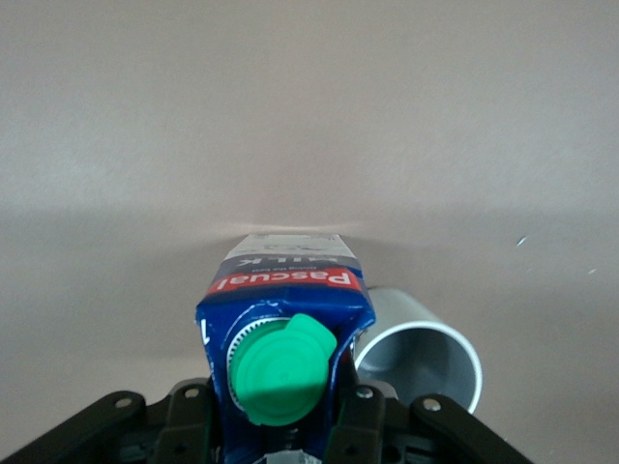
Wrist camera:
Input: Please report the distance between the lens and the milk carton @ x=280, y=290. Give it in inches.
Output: Approx. 4.9 inches.
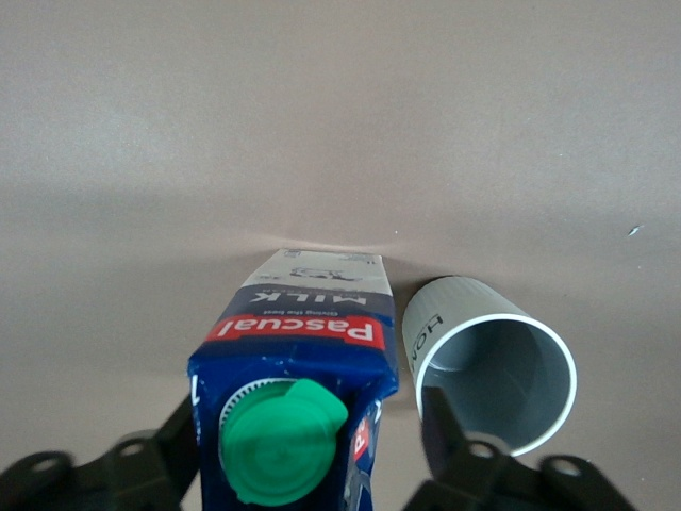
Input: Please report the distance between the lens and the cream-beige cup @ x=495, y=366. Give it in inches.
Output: Approx. 11.2 inches.
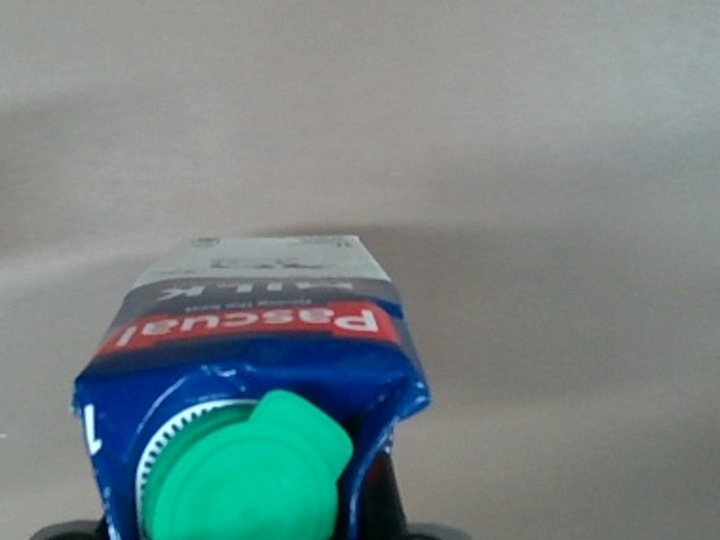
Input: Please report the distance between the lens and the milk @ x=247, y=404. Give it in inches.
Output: Approx. 4.7 inches.
